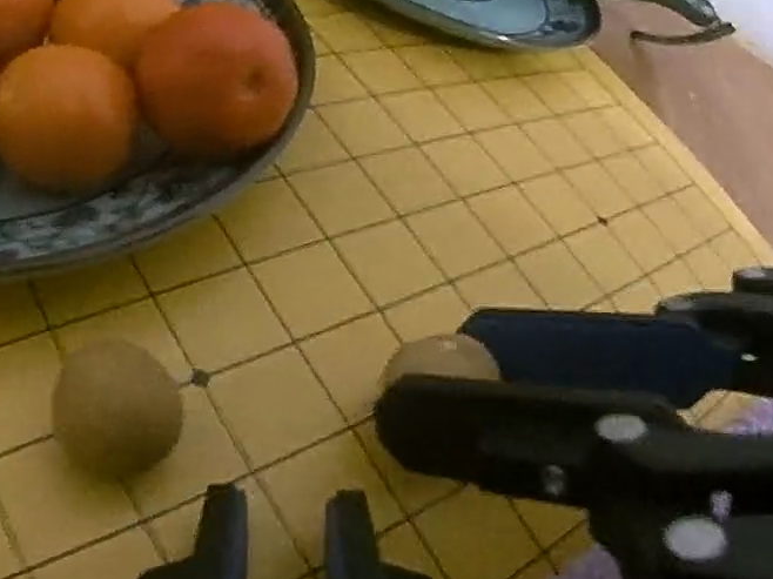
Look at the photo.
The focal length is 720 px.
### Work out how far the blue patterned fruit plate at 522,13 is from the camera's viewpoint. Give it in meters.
0.272

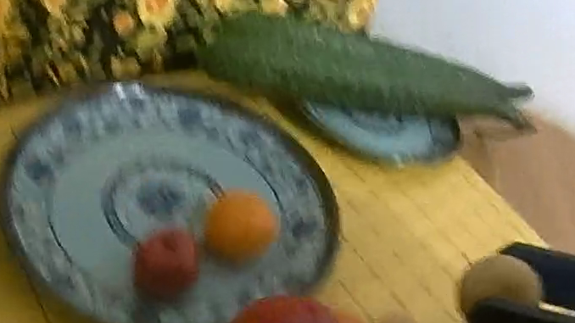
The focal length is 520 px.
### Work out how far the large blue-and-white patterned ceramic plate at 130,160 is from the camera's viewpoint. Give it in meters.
0.280

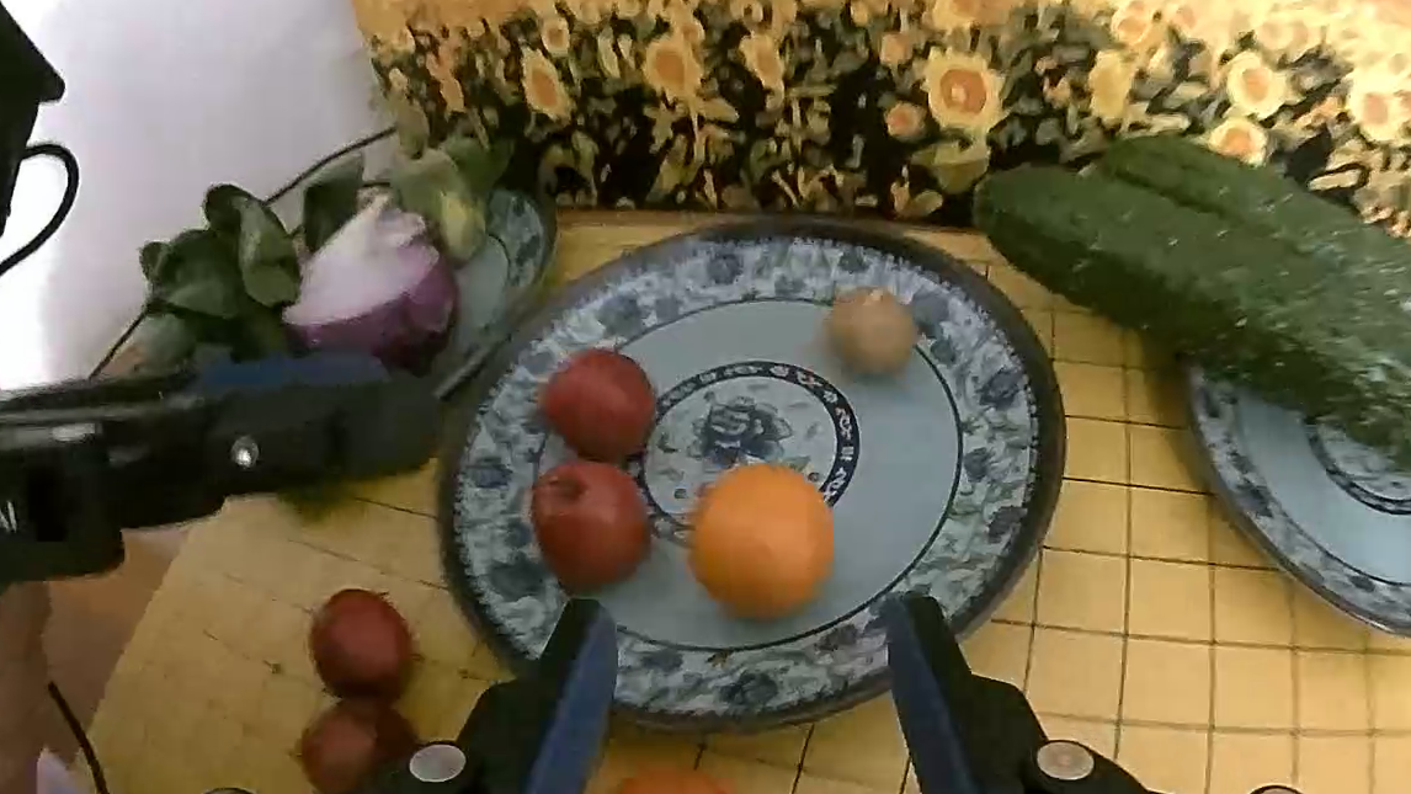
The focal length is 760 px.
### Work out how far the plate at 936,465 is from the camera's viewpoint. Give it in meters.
0.200

